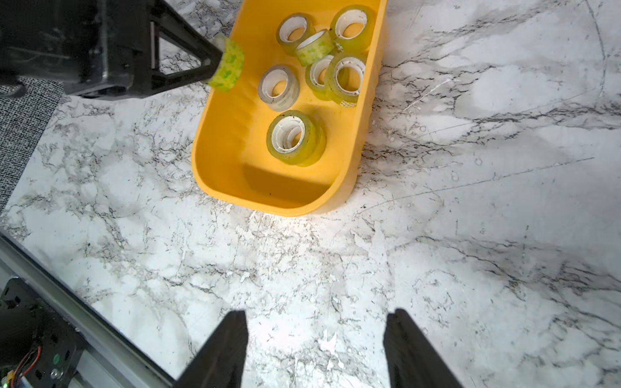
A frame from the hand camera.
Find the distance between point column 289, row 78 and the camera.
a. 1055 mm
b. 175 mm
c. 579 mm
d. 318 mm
d. 318 mm
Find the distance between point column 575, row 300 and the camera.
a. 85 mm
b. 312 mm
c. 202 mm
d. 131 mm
c. 202 mm
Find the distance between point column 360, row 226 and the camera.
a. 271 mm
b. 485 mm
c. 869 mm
a. 271 mm
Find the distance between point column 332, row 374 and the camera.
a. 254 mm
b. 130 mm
a. 254 mm
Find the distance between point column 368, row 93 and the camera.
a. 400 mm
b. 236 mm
b. 236 mm
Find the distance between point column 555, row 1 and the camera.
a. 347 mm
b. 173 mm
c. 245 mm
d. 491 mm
c. 245 mm
